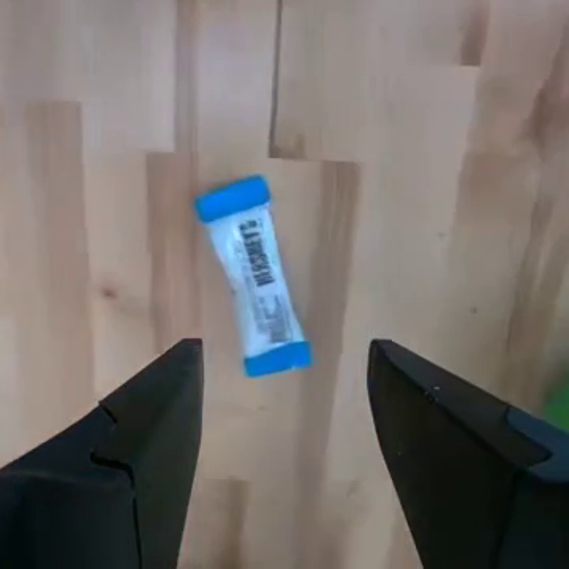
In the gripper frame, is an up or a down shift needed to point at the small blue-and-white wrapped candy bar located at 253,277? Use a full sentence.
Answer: In the tool frame, the vertical direction toward the small blue-and-white wrapped candy bar located at 253,277 is down.
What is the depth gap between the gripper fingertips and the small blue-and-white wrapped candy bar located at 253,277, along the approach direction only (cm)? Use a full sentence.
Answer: The forward offset of the small blue-and-white wrapped candy bar located at 253,277 from the gripper's fingertips along the gripper's pointing direction is 13.0 cm.
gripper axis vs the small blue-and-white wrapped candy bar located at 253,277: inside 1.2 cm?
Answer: No
